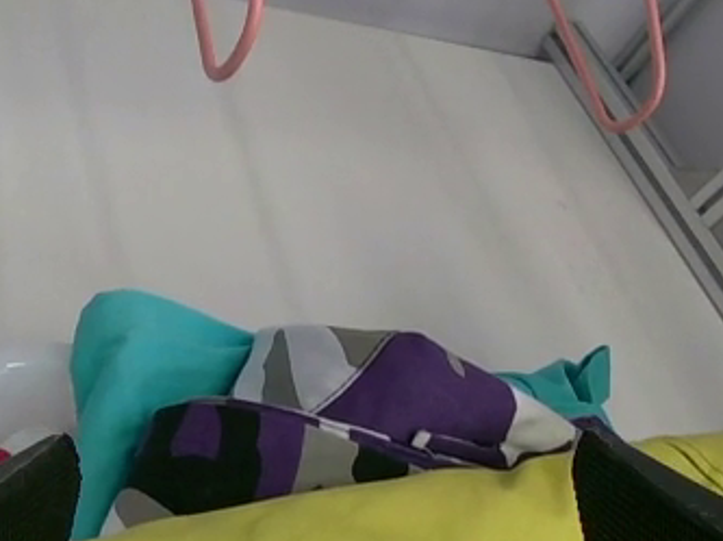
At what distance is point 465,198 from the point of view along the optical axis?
781 mm

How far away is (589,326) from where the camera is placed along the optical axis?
0.75 meters

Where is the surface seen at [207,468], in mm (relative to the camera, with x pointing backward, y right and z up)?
(-295, -55, -70)

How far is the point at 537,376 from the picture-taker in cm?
49.4

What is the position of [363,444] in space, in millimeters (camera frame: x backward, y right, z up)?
(-312, 1, -65)

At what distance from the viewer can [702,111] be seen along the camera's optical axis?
1.04 metres

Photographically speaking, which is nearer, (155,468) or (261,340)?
(155,468)

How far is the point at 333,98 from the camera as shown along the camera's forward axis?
0.79 metres

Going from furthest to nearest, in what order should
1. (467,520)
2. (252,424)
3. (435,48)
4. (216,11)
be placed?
(435,48) → (216,11) → (252,424) → (467,520)

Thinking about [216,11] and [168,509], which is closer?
[168,509]

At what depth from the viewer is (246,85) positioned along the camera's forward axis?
0.74 metres

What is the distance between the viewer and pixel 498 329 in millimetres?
689

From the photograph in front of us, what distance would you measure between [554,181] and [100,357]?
60.9cm

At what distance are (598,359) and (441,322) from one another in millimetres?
161

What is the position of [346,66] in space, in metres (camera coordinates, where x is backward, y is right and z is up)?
(-0.828, -0.015, 0.192)

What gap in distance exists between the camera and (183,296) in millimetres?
563

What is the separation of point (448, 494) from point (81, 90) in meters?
0.48

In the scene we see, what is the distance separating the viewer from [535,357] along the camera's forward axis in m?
0.69

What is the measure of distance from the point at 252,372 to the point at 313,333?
3.4 cm

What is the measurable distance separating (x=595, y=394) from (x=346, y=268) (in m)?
0.23

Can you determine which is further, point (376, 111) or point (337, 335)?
point (376, 111)

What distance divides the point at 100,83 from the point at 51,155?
9.3 cm

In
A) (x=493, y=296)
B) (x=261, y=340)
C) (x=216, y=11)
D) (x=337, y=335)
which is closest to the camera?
(x=337, y=335)
